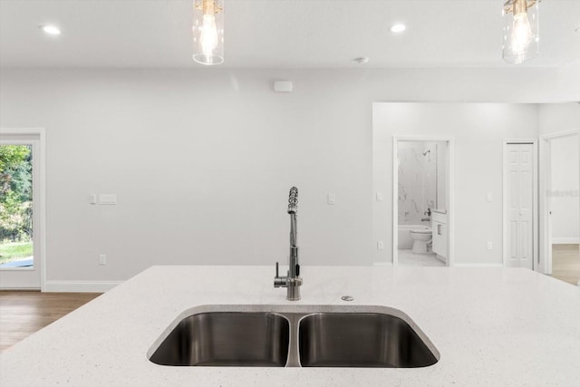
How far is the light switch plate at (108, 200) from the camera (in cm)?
399.6
